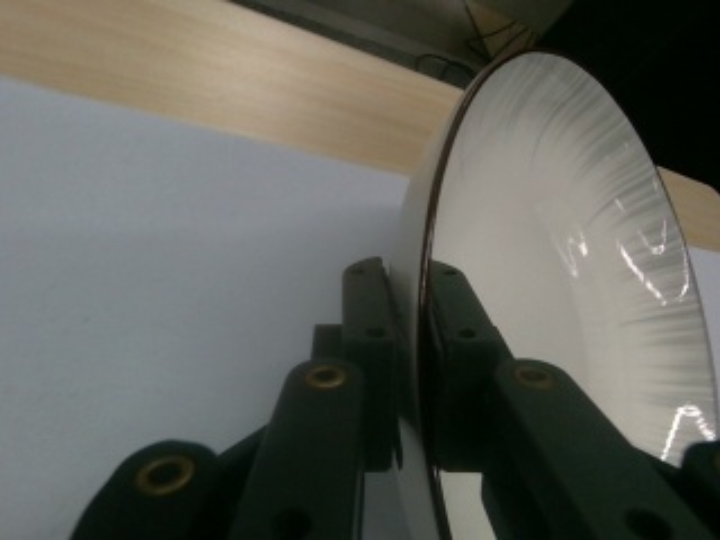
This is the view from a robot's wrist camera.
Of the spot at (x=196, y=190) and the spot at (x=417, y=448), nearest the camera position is the spot at (x=417, y=448).
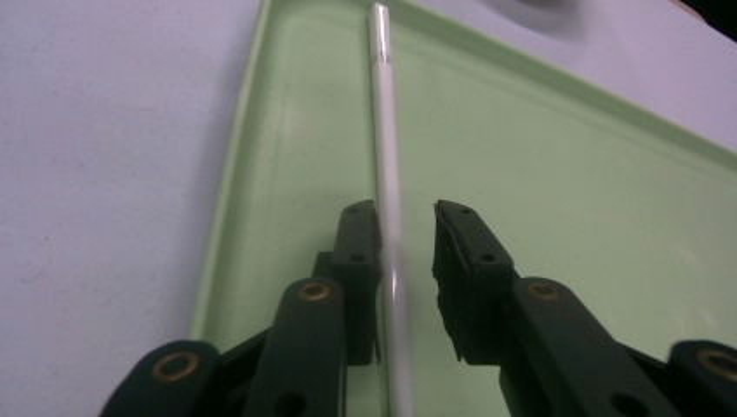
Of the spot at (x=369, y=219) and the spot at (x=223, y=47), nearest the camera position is the spot at (x=369, y=219).
